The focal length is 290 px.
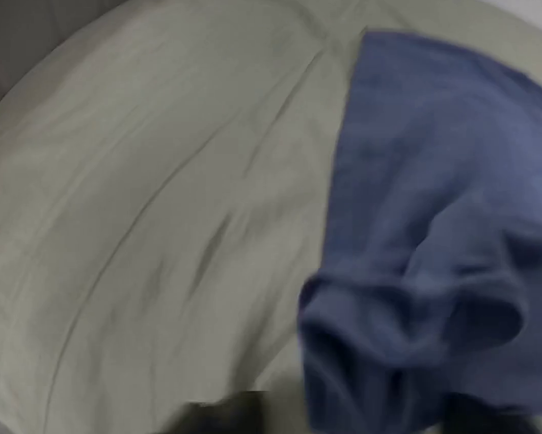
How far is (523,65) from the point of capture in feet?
0.925

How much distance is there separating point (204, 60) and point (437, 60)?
216mm

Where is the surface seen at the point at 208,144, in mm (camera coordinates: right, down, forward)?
(-40, -45, 179)

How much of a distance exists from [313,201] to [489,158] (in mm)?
147

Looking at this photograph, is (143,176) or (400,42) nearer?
(143,176)

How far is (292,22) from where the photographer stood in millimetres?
288

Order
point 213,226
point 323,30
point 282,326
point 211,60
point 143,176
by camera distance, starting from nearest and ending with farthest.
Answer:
point 282,326, point 213,226, point 143,176, point 211,60, point 323,30

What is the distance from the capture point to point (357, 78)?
21.4 cm

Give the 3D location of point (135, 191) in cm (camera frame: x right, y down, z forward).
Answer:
(-8.1, -1.7, 16.4)

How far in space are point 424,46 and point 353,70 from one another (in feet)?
0.333

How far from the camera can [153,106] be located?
21.0 centimetres

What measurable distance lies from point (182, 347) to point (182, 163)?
0.103 m

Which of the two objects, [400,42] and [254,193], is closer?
[254,193]

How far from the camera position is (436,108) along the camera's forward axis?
0.205m

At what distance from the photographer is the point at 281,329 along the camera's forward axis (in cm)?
12.0

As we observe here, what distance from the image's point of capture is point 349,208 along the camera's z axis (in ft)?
0.491

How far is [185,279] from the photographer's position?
0.133 m

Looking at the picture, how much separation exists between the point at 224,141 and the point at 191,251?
7.4 centimetres

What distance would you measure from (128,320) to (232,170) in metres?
0.094

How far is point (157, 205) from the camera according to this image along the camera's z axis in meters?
0.157

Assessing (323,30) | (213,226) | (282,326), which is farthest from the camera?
(323,30)

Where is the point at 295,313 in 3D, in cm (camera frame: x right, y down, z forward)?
(1.0, 4.2, 12.2)

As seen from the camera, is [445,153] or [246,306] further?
[445,153]
